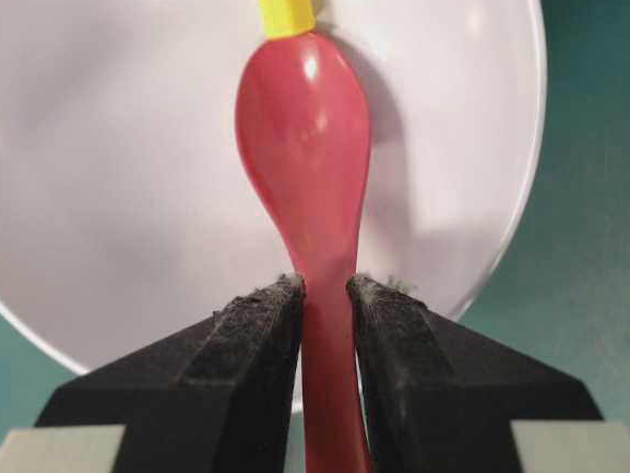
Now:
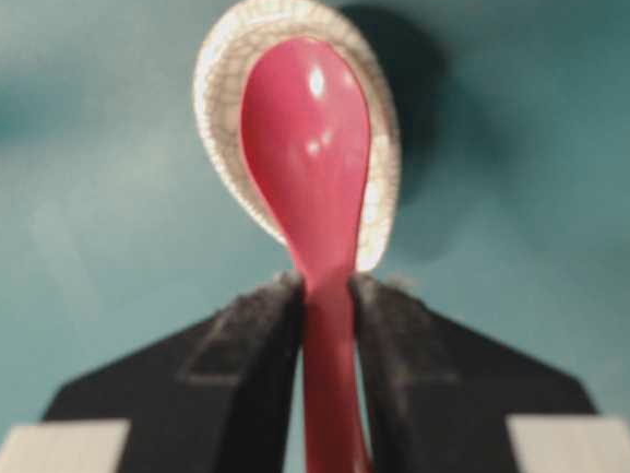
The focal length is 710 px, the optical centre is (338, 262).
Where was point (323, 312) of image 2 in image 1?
moved
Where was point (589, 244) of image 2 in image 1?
out of view
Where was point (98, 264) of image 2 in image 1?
out of view
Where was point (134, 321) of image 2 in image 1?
out of view
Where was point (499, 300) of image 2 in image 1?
out of view
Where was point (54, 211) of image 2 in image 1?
out of view
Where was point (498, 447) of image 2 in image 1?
on the gripper
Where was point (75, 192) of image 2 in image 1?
out of view
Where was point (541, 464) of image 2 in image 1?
on the gripper
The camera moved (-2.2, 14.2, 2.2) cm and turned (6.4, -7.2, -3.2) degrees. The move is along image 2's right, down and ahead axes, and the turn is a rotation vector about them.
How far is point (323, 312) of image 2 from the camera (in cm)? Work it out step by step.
Match in image 1: it moved, so can't triangulate
Depth ≈ 16.3 cm
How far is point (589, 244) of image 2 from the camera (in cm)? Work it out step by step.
Match in image 1: out of view, so can't triangulate
Depth ≈ 22.8 cm
